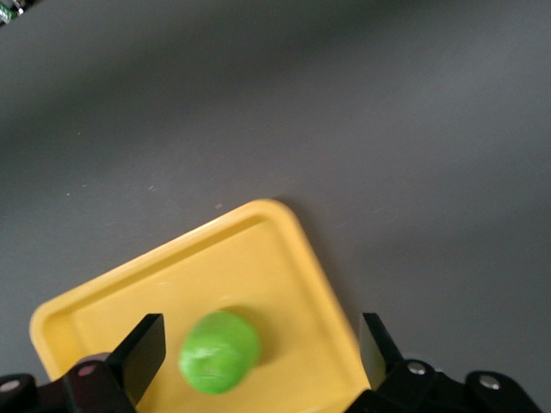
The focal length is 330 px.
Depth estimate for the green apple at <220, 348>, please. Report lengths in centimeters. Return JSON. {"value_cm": 30.7}
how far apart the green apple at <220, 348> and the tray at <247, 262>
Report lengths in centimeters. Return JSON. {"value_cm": 8.8}
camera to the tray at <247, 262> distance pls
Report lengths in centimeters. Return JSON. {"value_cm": 35.5}
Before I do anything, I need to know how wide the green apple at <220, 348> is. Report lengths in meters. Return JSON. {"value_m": 0.078}
